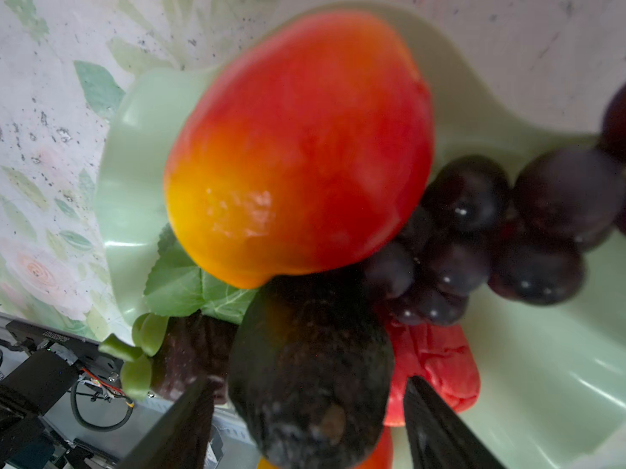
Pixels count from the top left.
The horizontal direction the mango near (297, 145) must move in the image to reach the green leaf near (181, 285) is left.
If the green leaf near (181, 285) were picked up and set down at the dark avocado near (307, 370), it would have traveled across the image to the right.
Sliding the green leaf near (181, 285) over to the dark avocado near (307, 370) would move it in the image in this vertical direction: down.
Gripper direction (vertical, image) to get away from the mango near (297, 145): down.
Pushing the green leaf near (181, 285) to the mango near (297, 145) moves it, in depth from the camera, closer
the dark avocado near (307, 370) is the destination; in depth from the camera, the green leaf near (181, 285) goes closer
